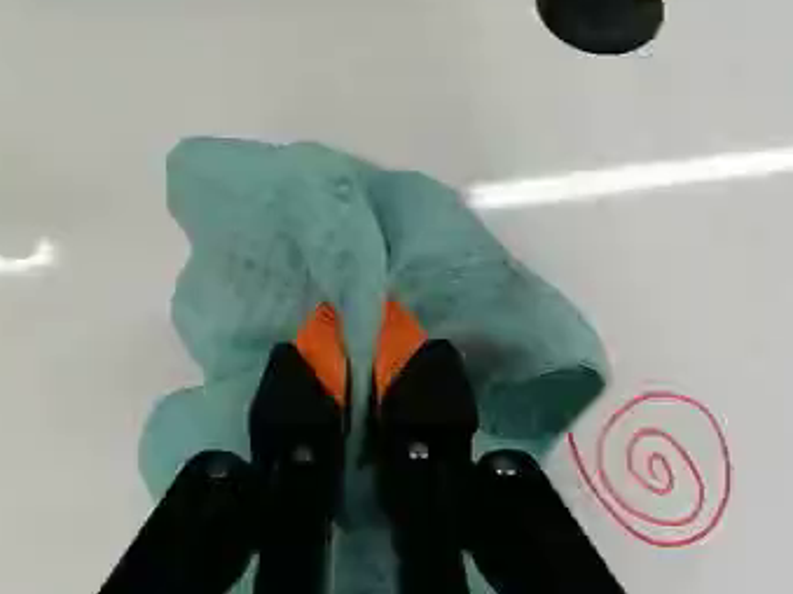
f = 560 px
> The spiral at column 658, row 461 is the destination. Which way should the towel at column 349, row 232 be pushed: left or right?
A. right B. left
A
> The towel at column 349, row 232 is staying where it is; to get the spiral at column 658, row 461 there, must it go farther from the camera or closer to it?
A. farther B. closer
B
> For moving the spiral at column 658, row 461 to the towel at column 349, row 232, state the direction in the image: up or down.
A. up B. down
A
